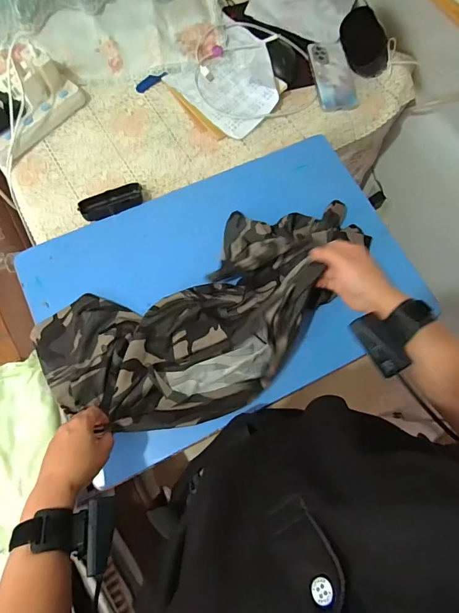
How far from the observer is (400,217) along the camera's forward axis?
1068 mm

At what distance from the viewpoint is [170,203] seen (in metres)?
0.69

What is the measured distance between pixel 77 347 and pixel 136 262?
0.18 m

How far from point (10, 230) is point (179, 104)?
61.3 cm

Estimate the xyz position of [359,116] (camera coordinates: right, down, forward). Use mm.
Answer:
(266, -387, 768)

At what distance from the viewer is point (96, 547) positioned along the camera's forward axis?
0.38 metres

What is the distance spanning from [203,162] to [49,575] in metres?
0.65

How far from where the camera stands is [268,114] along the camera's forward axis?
734 millimetres

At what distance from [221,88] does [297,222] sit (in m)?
0.34

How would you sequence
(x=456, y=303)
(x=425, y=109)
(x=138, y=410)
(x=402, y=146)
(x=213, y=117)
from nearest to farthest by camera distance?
1. (x=138, y=410)
2. (x=213, y=117)
3. (x=425, y=109)
4. (x=402, y=146)
5. (x=456, y=303)

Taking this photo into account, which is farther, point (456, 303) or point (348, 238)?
point (456, 303)

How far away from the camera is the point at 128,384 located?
1.783 ft

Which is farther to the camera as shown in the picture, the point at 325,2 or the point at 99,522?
the point at 325,2

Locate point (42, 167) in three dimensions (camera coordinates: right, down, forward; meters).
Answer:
(-0.347, -0.258, 0.699)

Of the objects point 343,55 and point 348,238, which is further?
point 343,55

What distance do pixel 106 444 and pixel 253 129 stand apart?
0.62m

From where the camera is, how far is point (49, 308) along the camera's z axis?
599mm

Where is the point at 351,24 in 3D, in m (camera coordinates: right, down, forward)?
(0.245, -0.566, 0.755)

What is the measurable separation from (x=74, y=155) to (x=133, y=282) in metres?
0.28

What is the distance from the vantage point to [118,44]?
0.77 meters

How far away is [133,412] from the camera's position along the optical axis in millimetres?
542

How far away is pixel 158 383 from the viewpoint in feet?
1.79

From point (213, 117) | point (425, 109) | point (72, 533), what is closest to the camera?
point (72, 533)
